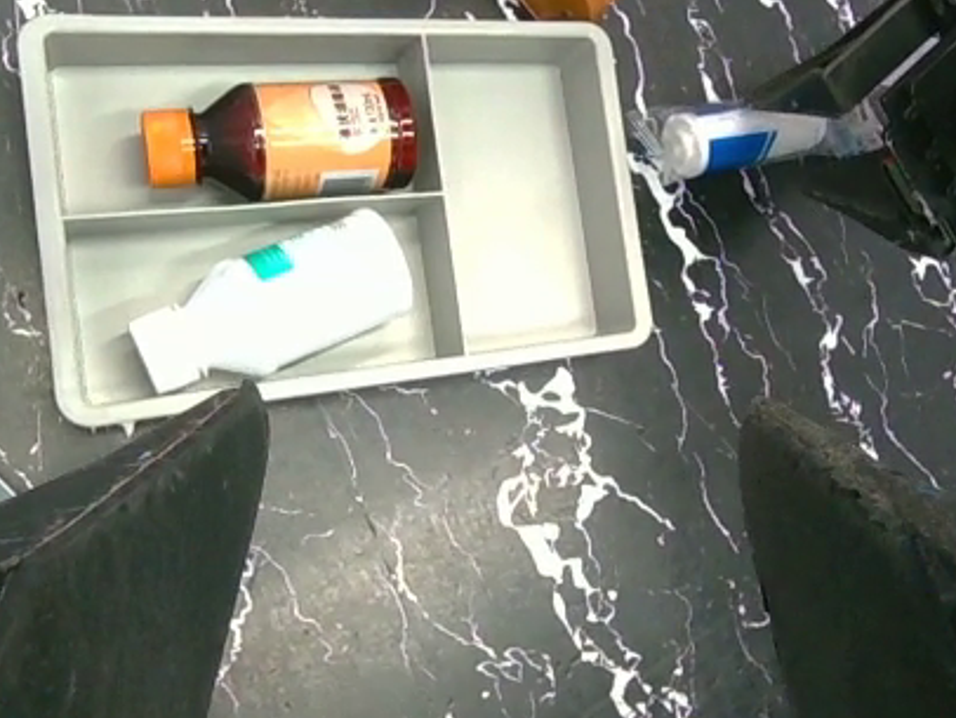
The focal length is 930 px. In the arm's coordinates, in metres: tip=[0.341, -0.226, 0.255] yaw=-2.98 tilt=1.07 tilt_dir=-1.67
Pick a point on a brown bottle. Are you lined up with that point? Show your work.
Brown bottle: at (271, 140)
Going straight down, the gripper lands at: (249, 421)
Error right in the image ≈ -0.005 m, after correcting for the viewing angle (in raw pixels, the point is right of the landing spot)
Error up in the image ≈ 0.100 m
Image right, in the arm's axes = (cos(yaw), sin(yaw)) = (cos(-2.98), sin(-2.98)) = (-0.987, -0.161)
Image up, in the arm's axes = (-sin(yaw), cos(yaw)) = (0.161, -0.987)
Move = error right * image right + error up * image up = -0.005 * (-0.987, -0.161) + 0.100 * (0.161, -0.987) = (0.021, -0.098) m
Target = tip + move = (0.341, -0.226) + (0.021, -0.098) = (0.362, -0.324) m
Distance to move = sqrt(0.021^2 + (-0.098)^2) = 0.100 m
Lined up (within 0.02 m)? 0.100 >= 0.02, so no
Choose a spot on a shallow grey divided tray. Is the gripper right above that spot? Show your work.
Shallow grey divided tray: at (516, 231)
Going straight down, the gripper lands at: (249, 421)
Error right in the image ≈ 0.113 m
Error up in the image ≈ 0.086 m
Image right, in the arm's axes = (cos(yaw), sin(yaw)) = (cos(-2.98), sin(-2.98)) = (-0.987, -0.161)
Image up, in the arm's axes = (-sin(yaw), cos(yaw)) = (0.161, -0.987)
Move = error right * image right + error up * image up = 0.113 * (-0.987, -0.161) + 0.086 * (0.161, -0.987) = (-0.098, -0.103) m
Target = tip + move = (0.341, -0.226) + (-0.098, -0.103) = (0.243, -0.329) m
Distance to move = sqrt((-0.098)^2 + (-0.103)^2) = 0.142 m
Lined up (within 0.02 m)? 0.142 >= 0.02, so no
